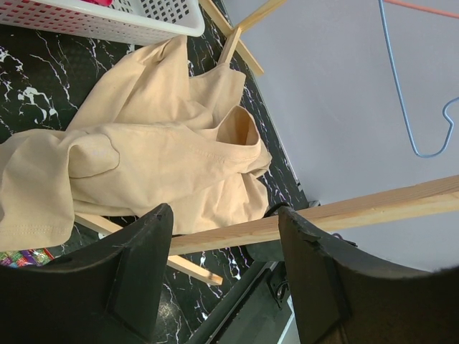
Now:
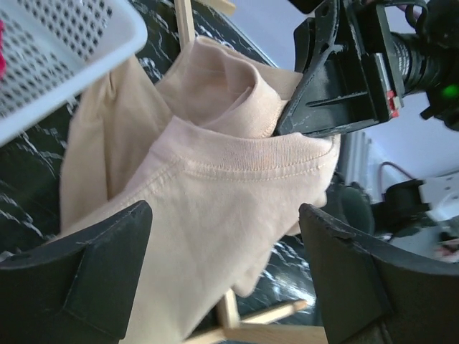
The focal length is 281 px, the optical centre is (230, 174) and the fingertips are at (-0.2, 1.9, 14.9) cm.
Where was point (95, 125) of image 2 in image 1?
[139, 66]
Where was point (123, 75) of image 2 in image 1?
[173, 50]
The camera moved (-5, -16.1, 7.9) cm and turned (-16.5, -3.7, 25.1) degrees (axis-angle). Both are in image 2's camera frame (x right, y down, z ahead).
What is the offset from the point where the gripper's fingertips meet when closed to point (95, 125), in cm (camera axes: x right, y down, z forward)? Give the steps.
Match in image 1: (139, 66)
Lens distortion: small
Without the rotation = (139, 66) rotated by (16.5, 3.7, -25.1) degrees = (87, 21)
Parallax in y = 21 − 125 = -104 px
Pixels from centre = 21 − 174 = -153 px
Depth = (focal length × move down − pixels from centre × move ahead) / parallax = (281 × (-16.1) − (-153) × 7.9) / (-104) = (-4524.1 − (-1208.7)) / (-104) = -3315.4 / (-104) = 31.9 cm
Right of the camera ≈ -15.4 cm
Down from the camera ≈ -5.7 cm
From the fingertips = (right, down, depth) − fingertips = (-15.4, -5.7, 31.9) − (-0.2, 1.9, 14.9) = (-15.2, -7.6, 17.0) cm
Between the fingers? no
